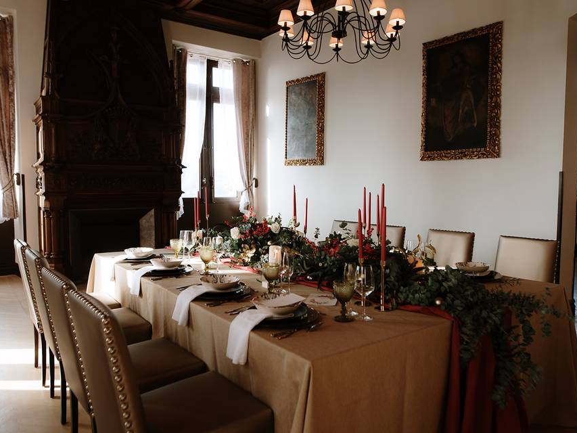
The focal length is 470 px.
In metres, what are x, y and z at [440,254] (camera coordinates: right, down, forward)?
(1.16, 0.29, 3.56)

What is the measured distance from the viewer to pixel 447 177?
15.4ft

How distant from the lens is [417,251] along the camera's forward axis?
255 cm

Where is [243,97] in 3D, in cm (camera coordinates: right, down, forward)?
(-69, -183, 722)

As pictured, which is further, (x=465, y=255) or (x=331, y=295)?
(x=465, y=255)

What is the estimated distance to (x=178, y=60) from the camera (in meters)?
6.57

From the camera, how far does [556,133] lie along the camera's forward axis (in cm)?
392

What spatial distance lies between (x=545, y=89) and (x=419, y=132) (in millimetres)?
1263

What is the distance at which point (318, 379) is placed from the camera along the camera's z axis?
1.39 metres

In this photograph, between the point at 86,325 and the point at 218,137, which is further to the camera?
the point at 218,137

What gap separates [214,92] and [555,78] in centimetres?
466

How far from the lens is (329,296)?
219 centimetres

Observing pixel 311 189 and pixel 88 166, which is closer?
pixel 88 166

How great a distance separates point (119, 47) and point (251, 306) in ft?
15.3

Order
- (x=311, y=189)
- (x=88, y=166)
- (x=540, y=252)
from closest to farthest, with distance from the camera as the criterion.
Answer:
(x=540, y=252)
(x=88, y=166)
(x=311, y=189)

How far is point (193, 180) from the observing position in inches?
268

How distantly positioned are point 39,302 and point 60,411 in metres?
0.71

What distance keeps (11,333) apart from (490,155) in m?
4.43

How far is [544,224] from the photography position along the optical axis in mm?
4007

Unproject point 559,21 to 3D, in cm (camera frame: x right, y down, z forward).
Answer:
(224, -162, 385)

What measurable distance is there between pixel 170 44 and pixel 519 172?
4743 millimetres

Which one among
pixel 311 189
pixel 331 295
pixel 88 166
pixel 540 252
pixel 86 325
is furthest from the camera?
pixel 311 189

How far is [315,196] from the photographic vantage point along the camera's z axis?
20.7ft
